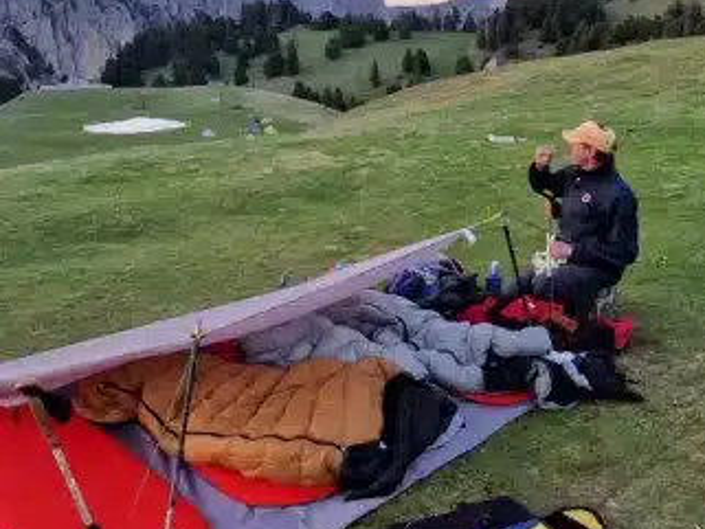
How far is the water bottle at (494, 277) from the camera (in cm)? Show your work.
Edges: (494, 261), (494, 295)
Actual span ≈ 33.9 cm
Span in pixels = 295 - 261 = 34 px
Focal length ≈ 880 px
Distance from the camera = focal length × actual span / span in pixels = 880 × 33.9 / 34 = 877.4 cm
